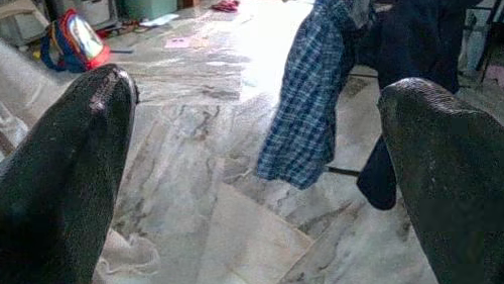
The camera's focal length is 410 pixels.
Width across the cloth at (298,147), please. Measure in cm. 9.8cm
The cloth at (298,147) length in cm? 32.2cm
